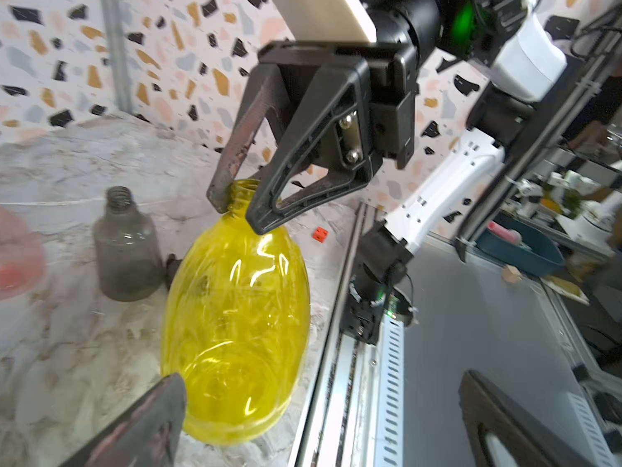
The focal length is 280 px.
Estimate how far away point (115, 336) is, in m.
0.370
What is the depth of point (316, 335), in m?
0.459
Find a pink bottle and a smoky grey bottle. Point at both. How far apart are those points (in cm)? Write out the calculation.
Pink bottle: at (4, 264), depth ≈ 39.0 cm
Smoky grey bottle: at (126, 238), depth ≈ 35.3 cm
Offset across the image ≈ 20.2 cm
Depth offset = 39.0 - 35.3 = 3.7 cm
Straight-line distance = √(offset across the image² + depth offset²) = √(20.2² + 3.7²) = 20.5 cm
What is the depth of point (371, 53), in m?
0.147
